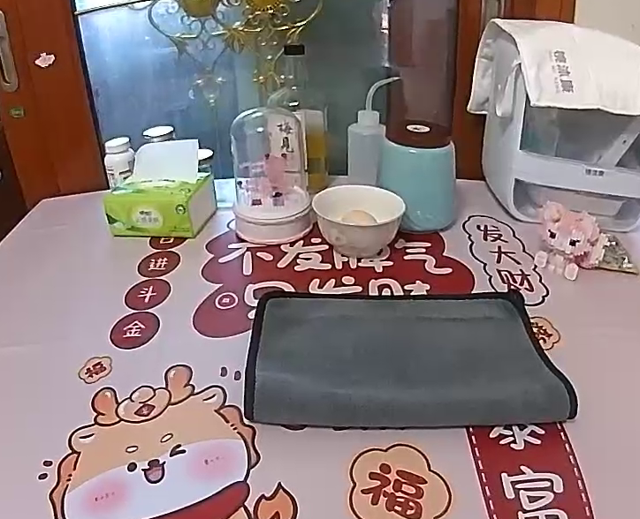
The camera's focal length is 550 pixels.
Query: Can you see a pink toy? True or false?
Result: true
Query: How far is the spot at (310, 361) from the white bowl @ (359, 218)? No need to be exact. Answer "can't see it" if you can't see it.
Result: ~25 centimetres
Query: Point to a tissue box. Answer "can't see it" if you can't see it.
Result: (160, 211)
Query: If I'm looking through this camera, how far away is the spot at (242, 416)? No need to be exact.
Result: ~46 centimetres
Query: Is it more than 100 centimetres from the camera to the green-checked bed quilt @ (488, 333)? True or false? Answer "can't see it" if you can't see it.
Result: can't see it
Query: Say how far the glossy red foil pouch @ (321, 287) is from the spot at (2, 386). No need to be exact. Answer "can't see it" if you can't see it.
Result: can't see it
